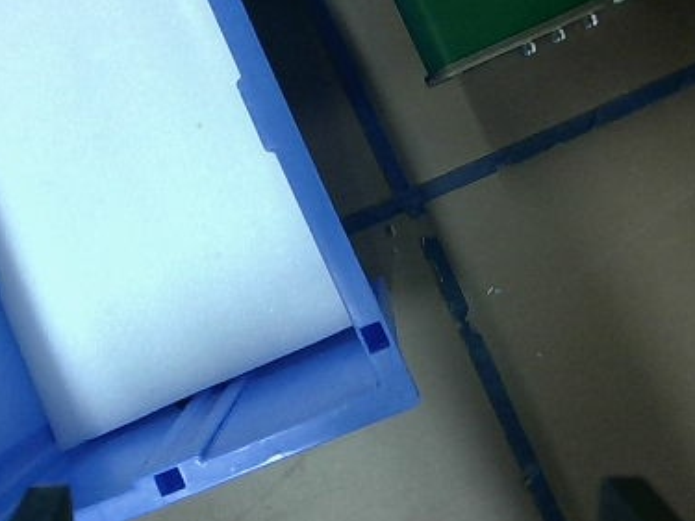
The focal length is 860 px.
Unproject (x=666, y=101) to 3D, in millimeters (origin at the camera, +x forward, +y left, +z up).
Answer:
(447, -161, 81)

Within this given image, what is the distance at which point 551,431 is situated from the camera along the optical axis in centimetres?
46.7

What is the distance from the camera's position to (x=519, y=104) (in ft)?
1.475

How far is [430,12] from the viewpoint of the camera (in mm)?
376

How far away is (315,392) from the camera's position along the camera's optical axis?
1.192ft

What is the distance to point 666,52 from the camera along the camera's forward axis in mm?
444

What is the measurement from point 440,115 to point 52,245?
214mm

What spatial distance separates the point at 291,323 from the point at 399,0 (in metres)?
0.165

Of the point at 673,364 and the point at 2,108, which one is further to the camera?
the point at 673,364

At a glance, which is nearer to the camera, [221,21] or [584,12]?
[221,21]

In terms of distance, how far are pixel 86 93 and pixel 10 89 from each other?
41 mm

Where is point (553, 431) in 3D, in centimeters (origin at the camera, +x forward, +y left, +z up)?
(46.7, -10.6, -8.8)

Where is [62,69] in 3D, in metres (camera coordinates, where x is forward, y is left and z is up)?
(0.427, 0.147, 0.099)

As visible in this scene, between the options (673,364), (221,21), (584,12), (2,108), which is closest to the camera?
(221,21)

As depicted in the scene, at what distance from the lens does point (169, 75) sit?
426 millimetres

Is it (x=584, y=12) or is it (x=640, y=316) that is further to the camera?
(x=640, y=316)

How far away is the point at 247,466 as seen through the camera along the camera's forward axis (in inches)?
12.91

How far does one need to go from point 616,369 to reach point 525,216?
0.300 ft

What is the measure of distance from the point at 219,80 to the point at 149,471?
0.641ft

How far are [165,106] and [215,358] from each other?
0.431 feet

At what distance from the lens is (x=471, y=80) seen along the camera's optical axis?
449 millimetres

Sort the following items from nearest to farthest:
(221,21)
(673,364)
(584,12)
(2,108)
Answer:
(221,21) < (584,12) < (2,108) < (673,364)

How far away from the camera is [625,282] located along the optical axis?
45.7 cm
